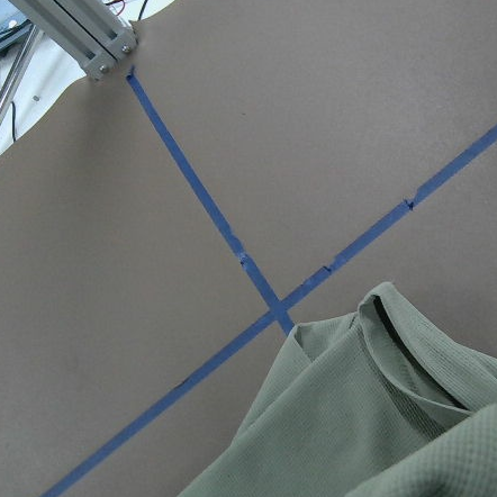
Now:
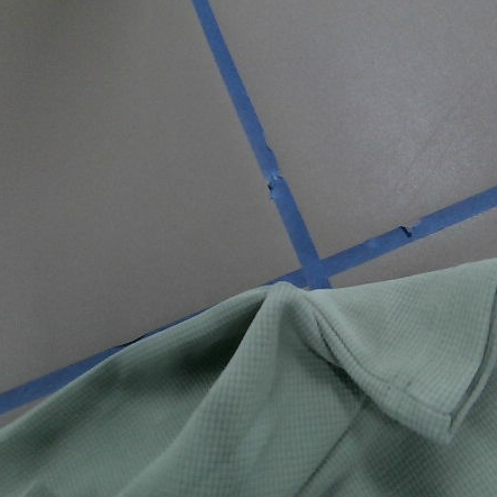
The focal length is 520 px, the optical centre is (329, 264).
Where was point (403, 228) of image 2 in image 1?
[324, 267]
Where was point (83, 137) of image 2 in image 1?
[124, 262]
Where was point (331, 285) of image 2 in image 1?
[289, 316]
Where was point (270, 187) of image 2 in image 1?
[241, 262]
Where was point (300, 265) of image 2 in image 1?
[269, 308]
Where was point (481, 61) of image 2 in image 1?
[355, 138]
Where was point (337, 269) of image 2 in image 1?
[291, 304]
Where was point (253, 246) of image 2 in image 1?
[239, 304]
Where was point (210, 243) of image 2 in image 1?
[214, 309]
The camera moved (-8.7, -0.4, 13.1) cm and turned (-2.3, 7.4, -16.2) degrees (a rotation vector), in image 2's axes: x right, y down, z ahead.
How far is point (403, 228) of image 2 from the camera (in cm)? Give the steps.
In image 1: (324, 267)
Lens distortion: small
Corrected for the turn = (324, 267) rotated by (2.3, -7.4, 16.2) degrees = (260, 235)
Disparity in x = 260 - 403 = -143 px
Pixels from centre = 260 - 329 = -69 px
Depth = (focal length × move right - pixels from centre × move ahead) / disparity = (520 × (-8.7) - (-69) × 13.1) / (-143) = (-4524 - (-903.9)) / (-143) = -3620.1 / (-143) = 25.3 cm
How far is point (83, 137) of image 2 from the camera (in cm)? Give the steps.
In image 1: (124, 262)
Lens distortion: small
Corrected for the turn = (124, 262) rotated by (2.3, -7.4, 16.2) degrees = (54, 170)
Disparity in y = 170 - 137 = 33 px
Pixels from centre = 170 - 264 = -94 px
Depth = (focal length × move down - pixels from centre × move ahead) / disparity = (520 × (-0.4) - (-94) × 13.1) / 33 = (-208 - (-1231.4)) / 33 = 1023.4 / 33 = 31.0 cm
